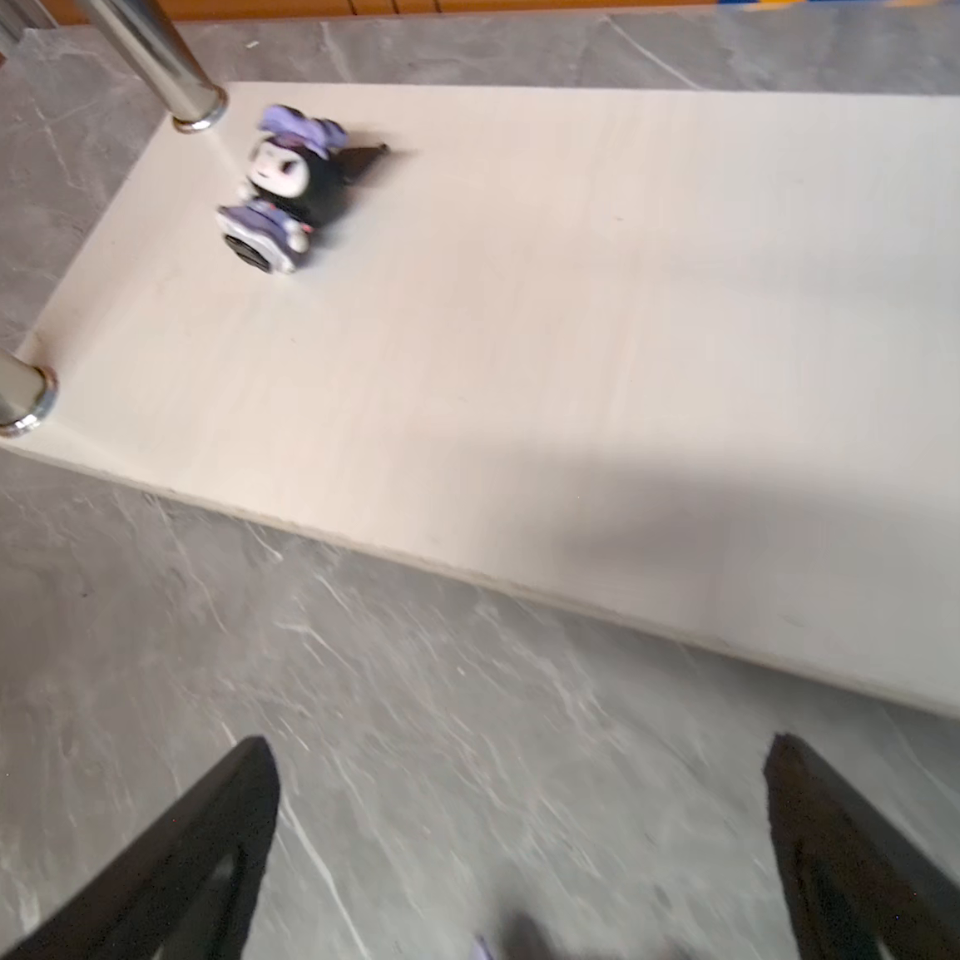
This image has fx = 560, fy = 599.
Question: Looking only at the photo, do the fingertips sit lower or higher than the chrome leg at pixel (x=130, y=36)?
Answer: Lower

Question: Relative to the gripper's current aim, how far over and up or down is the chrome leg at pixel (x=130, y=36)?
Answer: Left 169 millimetres; up 127 millimetres

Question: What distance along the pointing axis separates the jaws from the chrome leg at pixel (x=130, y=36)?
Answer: About 238 millimetres

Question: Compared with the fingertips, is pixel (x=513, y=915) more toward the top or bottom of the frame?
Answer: Bottom

